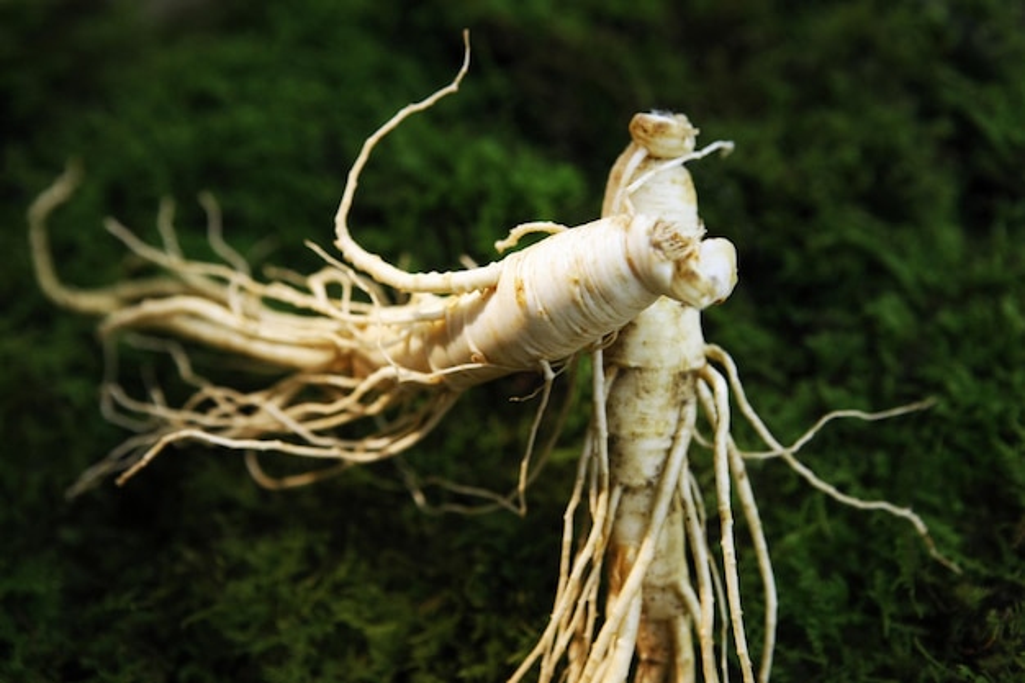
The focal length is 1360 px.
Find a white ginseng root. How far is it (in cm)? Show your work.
Pixel: (362, 328)
Opposite edges: (107, 387), (731, 279)
Apparent size = √((731 − 107)² + (387 − 279)²) = 633 px
Actual size ≈ 15.0 cm
Depth = focal length × actual size ÷ apparent size = 1360 × 15.0 ÷ 633 = 32.2 cm
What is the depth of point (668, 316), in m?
0.292
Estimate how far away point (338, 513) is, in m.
0.353
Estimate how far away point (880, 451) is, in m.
0.339
